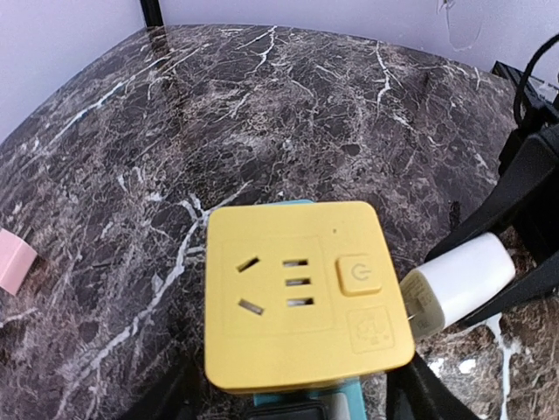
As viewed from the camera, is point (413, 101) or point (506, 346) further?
point (413, 101)

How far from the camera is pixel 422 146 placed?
253 millimetres

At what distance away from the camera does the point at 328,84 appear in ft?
1.045

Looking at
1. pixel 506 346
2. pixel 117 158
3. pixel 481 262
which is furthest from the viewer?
pixel 117 158

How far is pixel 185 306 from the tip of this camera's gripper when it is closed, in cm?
9.9

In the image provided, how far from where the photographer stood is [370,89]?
31.2 centimetres

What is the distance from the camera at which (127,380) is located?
14.5cm

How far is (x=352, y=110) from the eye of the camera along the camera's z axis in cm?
28.6

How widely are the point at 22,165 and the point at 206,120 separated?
23.5 cm

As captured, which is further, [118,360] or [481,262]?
[118,360]

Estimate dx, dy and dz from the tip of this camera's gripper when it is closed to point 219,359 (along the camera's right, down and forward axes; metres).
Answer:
(-0.016, -0.015, -0.020)

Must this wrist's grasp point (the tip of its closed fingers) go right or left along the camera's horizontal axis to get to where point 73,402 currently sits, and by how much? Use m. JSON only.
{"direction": "left", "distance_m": 0.127}

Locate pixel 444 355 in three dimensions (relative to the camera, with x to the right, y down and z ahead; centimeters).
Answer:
(10.4, 8.7, 14.6)

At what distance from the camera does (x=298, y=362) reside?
72 mm

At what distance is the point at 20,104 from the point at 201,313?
468mm

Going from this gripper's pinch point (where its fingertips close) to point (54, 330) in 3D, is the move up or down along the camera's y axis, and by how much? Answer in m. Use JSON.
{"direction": "down", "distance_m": 0.029}

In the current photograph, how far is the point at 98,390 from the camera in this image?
13.9cm

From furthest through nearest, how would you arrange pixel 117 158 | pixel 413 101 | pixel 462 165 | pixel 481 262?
pixel 413 101, pixel 117 158, pixel 462 165, pixel 481 262

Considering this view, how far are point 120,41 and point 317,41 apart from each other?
42.1cm

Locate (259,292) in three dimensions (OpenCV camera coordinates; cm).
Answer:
(-0.4, 2.3, 8.4)

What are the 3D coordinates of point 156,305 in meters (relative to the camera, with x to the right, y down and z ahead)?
(-0.073, 0.060, 0.174)

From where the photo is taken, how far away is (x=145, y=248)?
0.654 feet

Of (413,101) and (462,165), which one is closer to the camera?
(462,165)

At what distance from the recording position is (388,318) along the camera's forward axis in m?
0.078

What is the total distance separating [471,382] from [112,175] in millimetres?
284

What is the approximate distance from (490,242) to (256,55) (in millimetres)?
369

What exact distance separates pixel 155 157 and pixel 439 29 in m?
0.505
